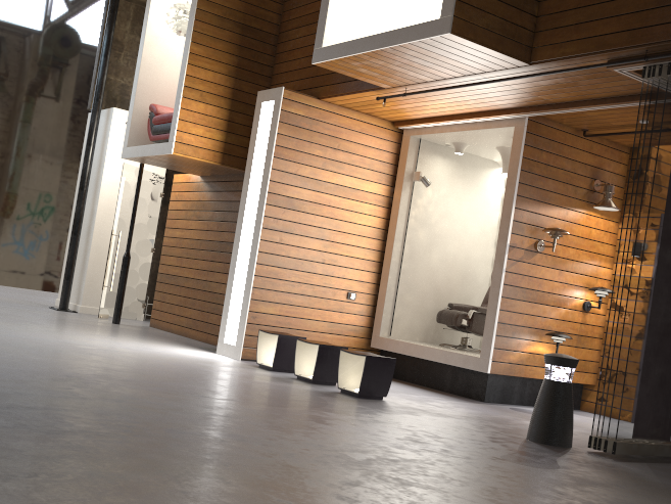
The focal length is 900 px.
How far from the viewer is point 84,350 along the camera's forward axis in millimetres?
8465

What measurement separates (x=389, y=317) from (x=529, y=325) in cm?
192

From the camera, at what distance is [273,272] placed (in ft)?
33.4

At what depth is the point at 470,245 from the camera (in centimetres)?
1161

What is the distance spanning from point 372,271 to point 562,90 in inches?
138

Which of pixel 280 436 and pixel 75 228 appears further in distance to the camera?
pixel 75 228

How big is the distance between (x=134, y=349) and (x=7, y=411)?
4632mm

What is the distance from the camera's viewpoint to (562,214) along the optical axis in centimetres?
983

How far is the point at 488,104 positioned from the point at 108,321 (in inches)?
257

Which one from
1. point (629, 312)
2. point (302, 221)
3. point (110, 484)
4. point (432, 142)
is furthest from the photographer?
point (432, 142)

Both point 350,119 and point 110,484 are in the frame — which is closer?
point 110,484

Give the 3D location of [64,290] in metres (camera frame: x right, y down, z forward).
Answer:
(-4.13, 0.59, 13.78)

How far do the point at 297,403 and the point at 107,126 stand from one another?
8370 mm

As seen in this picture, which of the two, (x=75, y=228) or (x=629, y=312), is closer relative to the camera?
(x=629, y=312)

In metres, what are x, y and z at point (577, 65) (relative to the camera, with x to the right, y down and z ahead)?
(2.01, -1.54, 7.55)

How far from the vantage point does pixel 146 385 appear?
21.7ft

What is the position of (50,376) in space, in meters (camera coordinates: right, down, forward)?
(-2.00, 0.87, 6.31)

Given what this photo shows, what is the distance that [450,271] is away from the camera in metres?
11.5

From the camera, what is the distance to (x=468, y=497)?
14.4ft

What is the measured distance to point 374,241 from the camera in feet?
36.0

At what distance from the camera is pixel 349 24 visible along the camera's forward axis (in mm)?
8903

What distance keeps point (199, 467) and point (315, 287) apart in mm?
6440

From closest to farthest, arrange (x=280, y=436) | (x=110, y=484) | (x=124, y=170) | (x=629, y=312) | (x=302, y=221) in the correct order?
1. (x=110, y=484)
2. (x=280, y=436)
3. (x=629, y=312)
4. (x=302, y=221)
5. (x=124, y=170)
